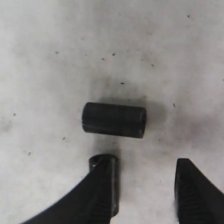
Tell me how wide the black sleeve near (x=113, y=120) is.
roughly 1.8 centimetres
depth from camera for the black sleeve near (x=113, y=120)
Its depth is about 13.9 centimetres.
